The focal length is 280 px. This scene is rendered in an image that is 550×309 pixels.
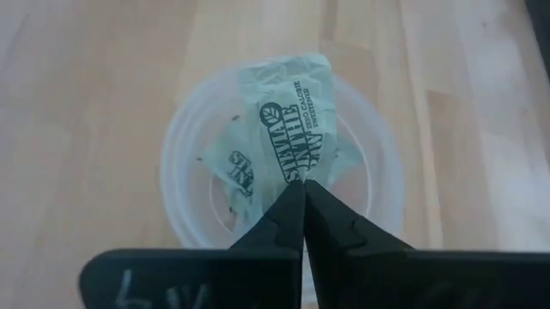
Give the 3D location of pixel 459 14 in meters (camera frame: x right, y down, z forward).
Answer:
(0.194, -0.146, 0.289)

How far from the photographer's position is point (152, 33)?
0.606 feet

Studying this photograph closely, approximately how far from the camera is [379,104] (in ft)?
0.71

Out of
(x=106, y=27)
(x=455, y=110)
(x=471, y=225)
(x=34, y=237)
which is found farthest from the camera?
(x=455, y=110)

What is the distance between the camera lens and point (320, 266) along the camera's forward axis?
0.08m

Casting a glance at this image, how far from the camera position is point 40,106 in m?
0.15

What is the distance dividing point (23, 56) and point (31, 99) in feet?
0.09

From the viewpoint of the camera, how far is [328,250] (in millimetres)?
68

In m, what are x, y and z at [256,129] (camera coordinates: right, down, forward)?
(-0.007, -0.010, 0.109)

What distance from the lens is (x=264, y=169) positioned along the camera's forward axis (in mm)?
109

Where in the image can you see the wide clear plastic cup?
(176,172)

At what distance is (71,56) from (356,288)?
0.642 ft

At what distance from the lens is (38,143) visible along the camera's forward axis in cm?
14.4

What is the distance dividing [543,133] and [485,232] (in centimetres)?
13.6

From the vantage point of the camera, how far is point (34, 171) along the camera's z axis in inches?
5.49

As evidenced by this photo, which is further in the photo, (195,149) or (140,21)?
(140,21)

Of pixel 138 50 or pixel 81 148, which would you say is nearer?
pixel 81 148

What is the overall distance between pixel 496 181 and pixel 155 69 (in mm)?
267
